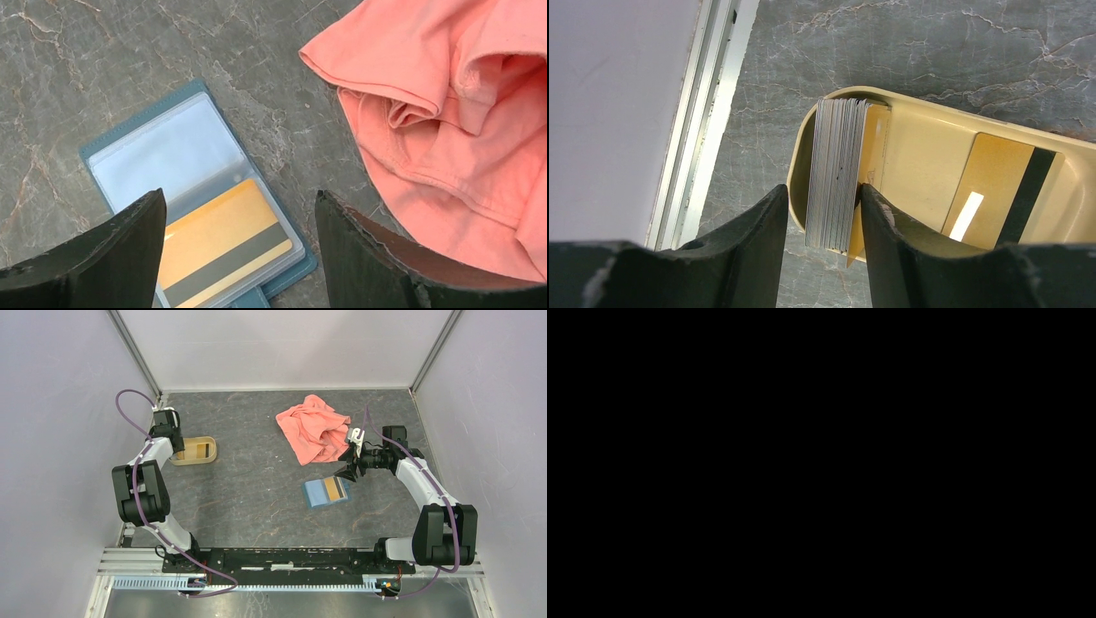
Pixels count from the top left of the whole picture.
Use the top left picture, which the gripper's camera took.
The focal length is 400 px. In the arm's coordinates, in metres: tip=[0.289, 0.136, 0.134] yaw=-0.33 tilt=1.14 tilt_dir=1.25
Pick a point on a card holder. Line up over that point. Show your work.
Card holder: pixel (160, 148)
Going straight down, the gripper lands at: (243, 221)
Offset right in the image ~ -0.057 m
Offset up in the image ~ 0.050 m
Image right, in the arm's axes = (cos(yaw), sin(yaw)) = (cos(-0.33), sin(-0.33)) = (0.946, -0.324)
Image up, in the arm's axes = (-sin(yaw), cos(yaw)) = (0.324, 0.946)
Move = offset right * image right + offset up * image up = -0.057 * (0.946, -0.324) + 0.050 * (0.324, 0.946) = (-0.038, 0.066) m
Goal = tip + move = (0.289, 0.136) + (-0.038, 0.066) = (0.251, 0.202) m
Distance to move = sqrt((-0.038)**2 + 0.066**2) = 0.076 m
Lined up before the move (within 0.02 m)? 0.076 >= 0.02, so no
